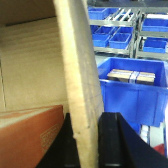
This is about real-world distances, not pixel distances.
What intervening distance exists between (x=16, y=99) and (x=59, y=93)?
7.4 centimetres

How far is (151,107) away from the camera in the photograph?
0.660 meters

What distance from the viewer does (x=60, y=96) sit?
0.916 feet

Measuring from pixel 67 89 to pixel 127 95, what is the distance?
23.59 inches

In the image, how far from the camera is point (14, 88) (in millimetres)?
297

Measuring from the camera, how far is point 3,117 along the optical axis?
194mm

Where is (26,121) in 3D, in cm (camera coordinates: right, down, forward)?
(-4.8, 3.2, 15.0)

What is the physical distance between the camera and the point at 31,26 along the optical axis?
27.4 centimetres

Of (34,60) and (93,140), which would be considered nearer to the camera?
(93,140)

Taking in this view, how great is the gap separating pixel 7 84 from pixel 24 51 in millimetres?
65

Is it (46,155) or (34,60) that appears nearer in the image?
(46,155)

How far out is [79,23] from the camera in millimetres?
92

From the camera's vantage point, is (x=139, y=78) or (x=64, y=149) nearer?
(x=64, y=149)

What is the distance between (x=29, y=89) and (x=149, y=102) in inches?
19.25

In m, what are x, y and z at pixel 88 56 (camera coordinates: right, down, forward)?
(0.002, -0.017, 0.108)

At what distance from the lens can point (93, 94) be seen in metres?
0.100

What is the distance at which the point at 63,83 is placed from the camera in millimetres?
272
